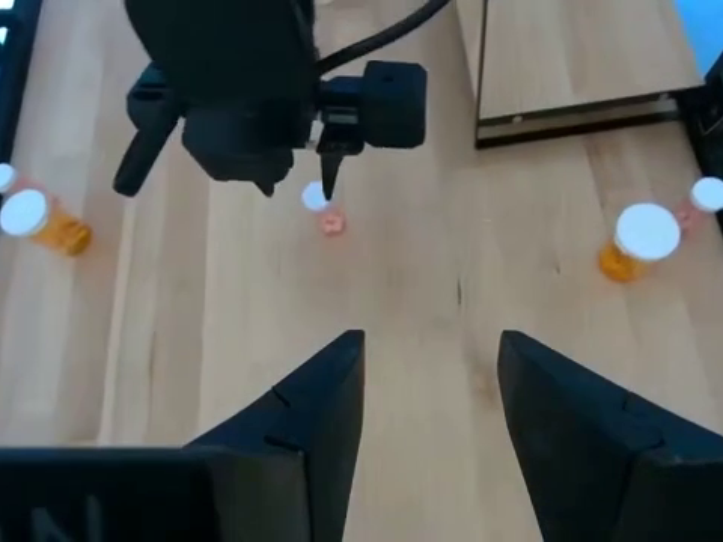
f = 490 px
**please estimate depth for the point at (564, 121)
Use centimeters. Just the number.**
46.7

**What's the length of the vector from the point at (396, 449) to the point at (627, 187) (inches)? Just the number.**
12.4

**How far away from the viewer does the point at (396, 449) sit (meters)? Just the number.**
0.396

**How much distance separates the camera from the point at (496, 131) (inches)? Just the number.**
18.4

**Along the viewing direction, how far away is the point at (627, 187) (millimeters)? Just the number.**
437

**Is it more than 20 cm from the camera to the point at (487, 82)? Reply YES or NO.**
YES.

